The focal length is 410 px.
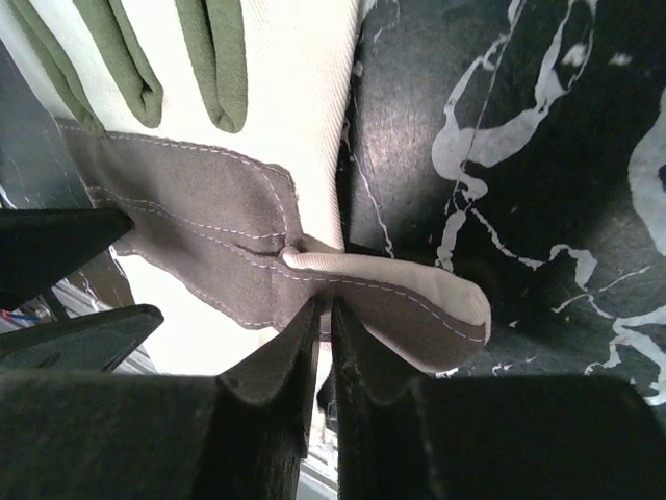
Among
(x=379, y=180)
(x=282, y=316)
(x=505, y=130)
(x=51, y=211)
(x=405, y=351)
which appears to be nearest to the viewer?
(x=505, y=130)

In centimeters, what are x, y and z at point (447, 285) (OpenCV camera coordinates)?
(3.2, 0.9, 11.5)

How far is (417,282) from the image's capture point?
0.119 m

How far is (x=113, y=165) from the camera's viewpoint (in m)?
0.162

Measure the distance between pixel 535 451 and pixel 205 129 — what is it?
12.2 cm

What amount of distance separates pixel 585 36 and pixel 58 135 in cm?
20.7

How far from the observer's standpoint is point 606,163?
0.082 meters

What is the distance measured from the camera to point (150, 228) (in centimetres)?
18.2

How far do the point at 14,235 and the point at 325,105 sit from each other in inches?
5.92

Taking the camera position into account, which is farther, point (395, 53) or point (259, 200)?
point (259, 200)

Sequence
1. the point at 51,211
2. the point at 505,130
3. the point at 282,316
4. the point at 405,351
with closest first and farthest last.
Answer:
the point at 505,130 < the point at 405,351 < the point at 282,316 < the point at 51,211

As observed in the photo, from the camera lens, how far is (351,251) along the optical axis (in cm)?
13.3

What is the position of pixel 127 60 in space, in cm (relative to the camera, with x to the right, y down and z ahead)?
(-6.2, -5.8, 12.1)

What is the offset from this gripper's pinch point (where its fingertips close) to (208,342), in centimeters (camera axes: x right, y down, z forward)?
(-6.4, 2.7, 6.6)

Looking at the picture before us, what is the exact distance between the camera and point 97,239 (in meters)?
0.187

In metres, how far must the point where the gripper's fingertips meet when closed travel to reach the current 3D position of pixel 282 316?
0.018

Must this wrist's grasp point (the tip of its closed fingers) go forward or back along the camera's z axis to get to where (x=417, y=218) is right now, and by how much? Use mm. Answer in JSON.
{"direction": "back", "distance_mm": 36}

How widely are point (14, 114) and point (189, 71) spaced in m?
0.144

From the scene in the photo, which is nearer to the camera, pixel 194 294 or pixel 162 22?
pixel 162 22

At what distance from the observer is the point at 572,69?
7.5 centimetres

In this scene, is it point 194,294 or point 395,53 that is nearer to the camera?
point 395,53

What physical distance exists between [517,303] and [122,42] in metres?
0.136

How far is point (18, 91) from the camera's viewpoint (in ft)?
0.592

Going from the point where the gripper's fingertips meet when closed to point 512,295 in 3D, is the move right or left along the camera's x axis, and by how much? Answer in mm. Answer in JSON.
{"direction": "right", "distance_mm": 52}

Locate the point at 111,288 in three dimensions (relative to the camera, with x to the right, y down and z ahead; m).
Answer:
(-0.147, 0.022, 0.268)

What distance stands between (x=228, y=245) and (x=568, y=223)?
0.109 metres

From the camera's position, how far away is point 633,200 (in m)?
0.083
